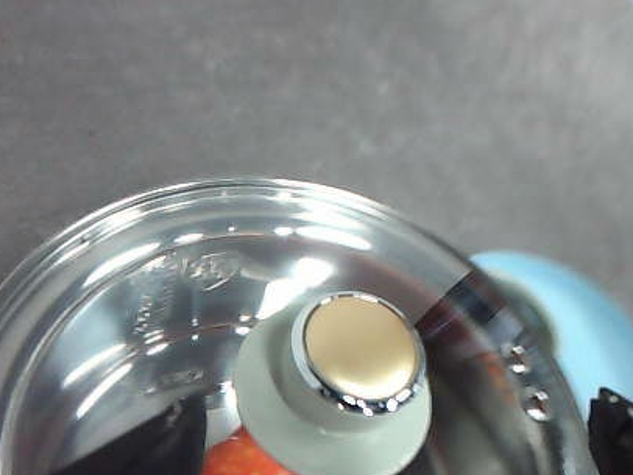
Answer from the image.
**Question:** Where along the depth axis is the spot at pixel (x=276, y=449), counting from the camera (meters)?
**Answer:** 0.23 m.

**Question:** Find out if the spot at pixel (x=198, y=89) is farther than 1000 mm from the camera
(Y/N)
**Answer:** N.

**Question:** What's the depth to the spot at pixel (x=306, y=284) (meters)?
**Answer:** 0.34 m.

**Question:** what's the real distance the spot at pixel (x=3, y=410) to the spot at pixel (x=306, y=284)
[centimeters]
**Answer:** 14 cm.

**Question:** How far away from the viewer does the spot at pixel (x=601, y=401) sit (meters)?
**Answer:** 0.12 m.

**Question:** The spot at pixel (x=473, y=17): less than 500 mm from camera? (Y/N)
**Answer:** N.

